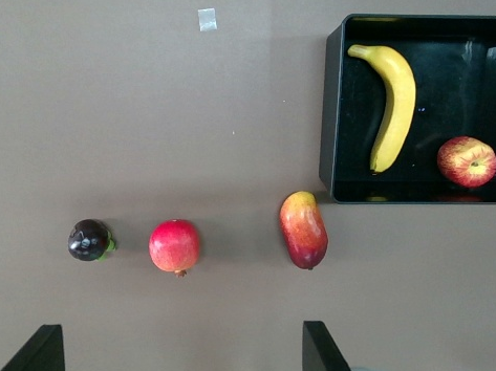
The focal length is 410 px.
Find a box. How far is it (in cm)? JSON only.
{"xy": [476, 66], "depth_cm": 60.2}
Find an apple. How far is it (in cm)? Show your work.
Position in the image: (467, 160)
Edges: (456, 183), (478, 139)
Apparent span = sqrt((478 - 456)^2 + (183 - 139)^2) = 49 px
Actual span: about 6.8 cm
Distance from the camera = focal length * actual span / apparent span = 410 * 6.8 / 49 = 56.9 cm
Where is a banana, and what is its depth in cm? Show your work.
Position in the image: (388, 63)
Edges: (377, 46), (398, 153)
Apparent span = sqrt((398 - 377)^2 + (153 - 46)^2) = 109 px
Actual span: about 15.6 cm
Distance from the camera = focal length * actual span / apparent span = 410 * 15.6 / 109 = 58.7 cm
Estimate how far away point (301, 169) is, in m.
0.632
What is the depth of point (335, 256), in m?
0.662
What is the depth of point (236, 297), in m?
0.675
